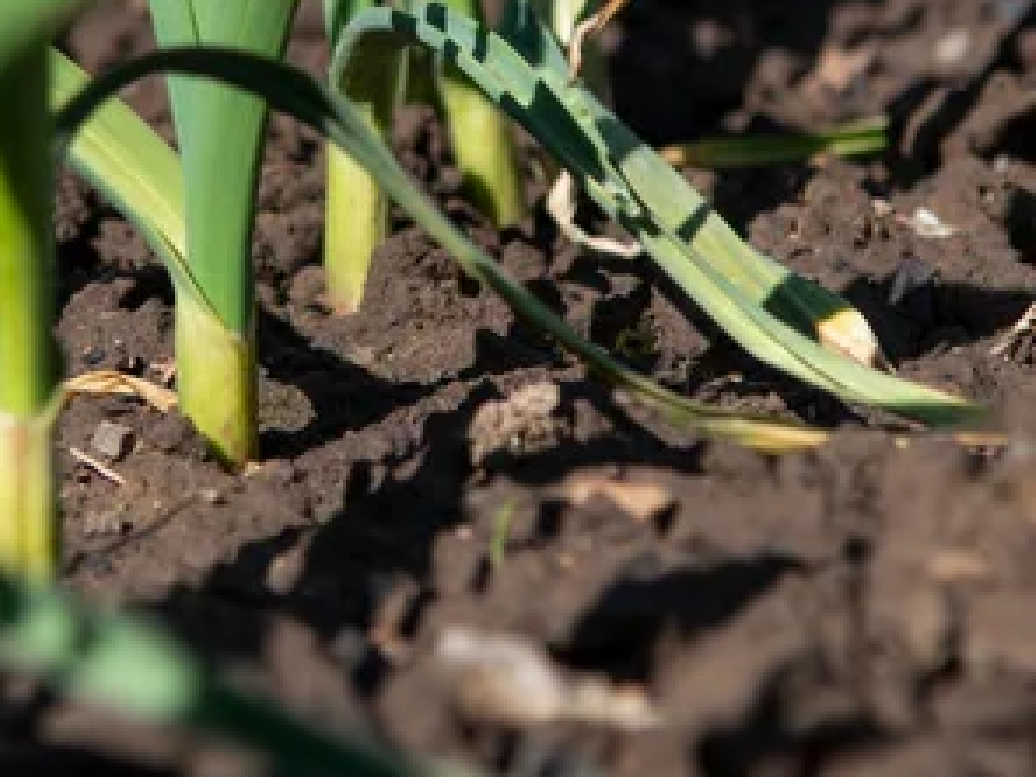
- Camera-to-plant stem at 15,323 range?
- 32.6 in
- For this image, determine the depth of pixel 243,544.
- 35.8 in
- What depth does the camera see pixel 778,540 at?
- 33.1 in
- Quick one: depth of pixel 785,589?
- 32.0 in
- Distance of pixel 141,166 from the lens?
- 39.4 in
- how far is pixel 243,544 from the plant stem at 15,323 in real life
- 4.4 in
